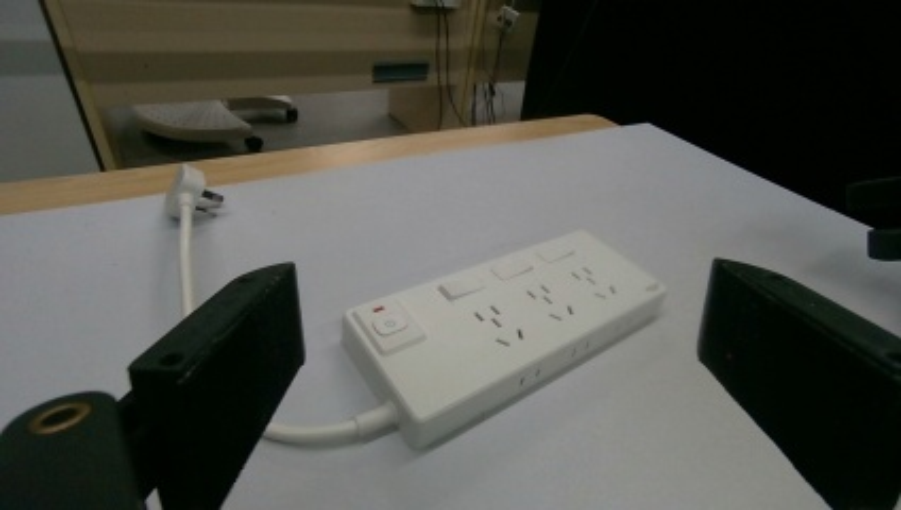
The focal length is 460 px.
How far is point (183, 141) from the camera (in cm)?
179.1
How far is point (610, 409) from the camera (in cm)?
26.8
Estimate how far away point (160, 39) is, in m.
1.192
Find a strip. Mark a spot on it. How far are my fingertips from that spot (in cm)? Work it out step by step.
Where the fingertips would meet: at (490, 285), depth ~ 11.4 cm
Strip: at (511, 319), depth ~ 28.3 cm
Ahead = object depth - fingertip depth = 28.3 - 11.4 = 16.9 cm
Right of the fingertips ~ 2.7 cm
Down from the fingertips ~ 3.2 cm
Straight-line distance = sqrt(ahead**2 + right**2 + down**2) = sqrt(16.9**2 + 2.7**2 + 3.2**2) = 17.4 cm
